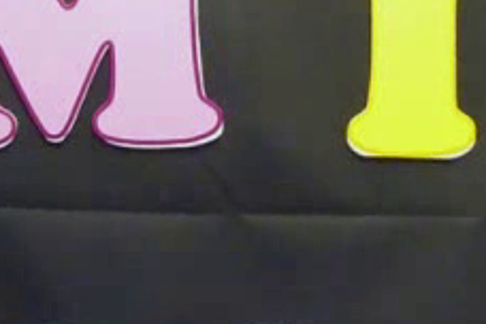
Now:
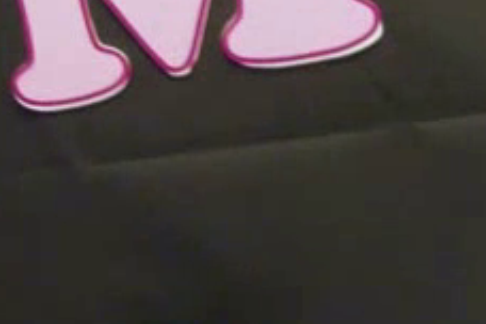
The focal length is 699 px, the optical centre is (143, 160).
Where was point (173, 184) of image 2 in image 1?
[29, 231]
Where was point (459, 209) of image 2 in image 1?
[272, 291]
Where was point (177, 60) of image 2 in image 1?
[55, 129]
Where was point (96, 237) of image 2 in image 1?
out of view
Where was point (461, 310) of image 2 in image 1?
out of view
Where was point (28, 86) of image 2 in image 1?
out of view
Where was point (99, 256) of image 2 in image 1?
out of view
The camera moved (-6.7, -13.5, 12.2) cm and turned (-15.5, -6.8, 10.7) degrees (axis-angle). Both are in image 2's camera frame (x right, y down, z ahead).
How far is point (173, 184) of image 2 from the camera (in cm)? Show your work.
In image 1: (29, 231)
Lens distortion: too large to triangulate
Estimated depth ~ 68.1 cm
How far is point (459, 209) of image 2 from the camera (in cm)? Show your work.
In image 1: (272, 291)
Lens distortion: too large to triangulate
Estimated depth ~ 65.3 cm
